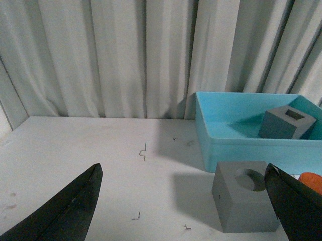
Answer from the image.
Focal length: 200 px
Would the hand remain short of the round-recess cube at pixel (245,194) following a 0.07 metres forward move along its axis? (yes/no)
yes
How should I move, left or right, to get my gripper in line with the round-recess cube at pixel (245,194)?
right
